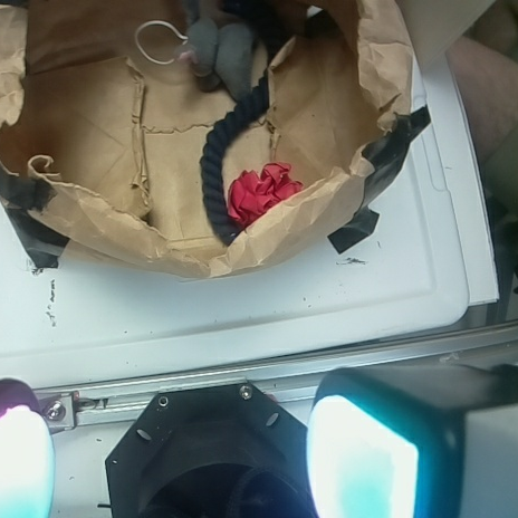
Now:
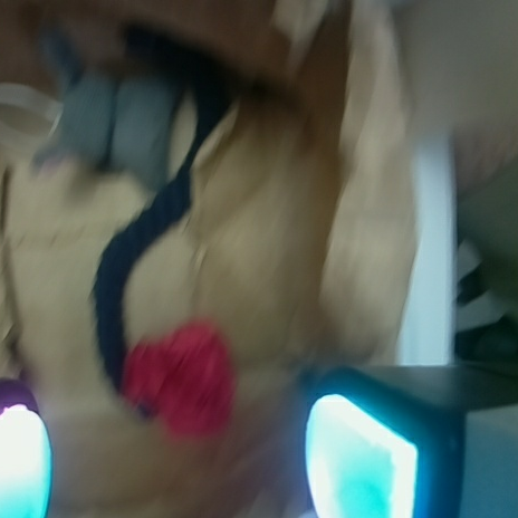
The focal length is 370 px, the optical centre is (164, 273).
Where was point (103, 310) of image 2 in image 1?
[208, 168]
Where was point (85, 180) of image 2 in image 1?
[195, 92]
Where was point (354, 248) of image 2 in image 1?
[370, 54]
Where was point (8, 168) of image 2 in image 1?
[146, 85]
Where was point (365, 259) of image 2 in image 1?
[377, 58]
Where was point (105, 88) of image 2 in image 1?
[214, 24]
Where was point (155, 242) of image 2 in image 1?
[242, 132]
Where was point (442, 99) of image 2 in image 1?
[431, 29]
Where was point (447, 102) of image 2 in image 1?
[434, 29]
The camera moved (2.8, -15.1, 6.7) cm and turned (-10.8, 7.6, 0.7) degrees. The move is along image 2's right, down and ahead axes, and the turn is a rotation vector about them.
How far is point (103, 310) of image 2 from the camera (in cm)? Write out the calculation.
Same point in image 1: (208, 168)
Lens distortion: small
Without the rotation = (208, 168) rotated by (10.8, -7.6, -0.7) degrees = (158, 88)
Disparity in y = 88 - 310 = -222 px
Pixels from centre = 88 - 273 = -185 px
Depth = (focal length * move down - pixels from centre * move ahead) / disparity = (370 * (-15.1) - (-185) * 6.7) / (-222) = (-5587 - (-1239.5)) / (-222) = -4347.5 / (-222) = 19.6 cm
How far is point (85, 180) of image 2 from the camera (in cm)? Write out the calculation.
Same point in image 1: (195, 92)
Lens distortion: small
Without the rotation = (195, 92) rotated by (10.8, -7.6, -0.7) degrees = (144, -4)
Disparity in y = -4 - 180 = -184 px
Pixels from centre = -4 - 273 = -277 px
Depth = (focal length * move down - pixels from centre * move ahead) / disparity = (370 * (-15.1) - (-277) * 6.7) / (-184) = (-5587 - (-1855.9)) / (-184) = -3731.1 / (-184) = 20.3 cm
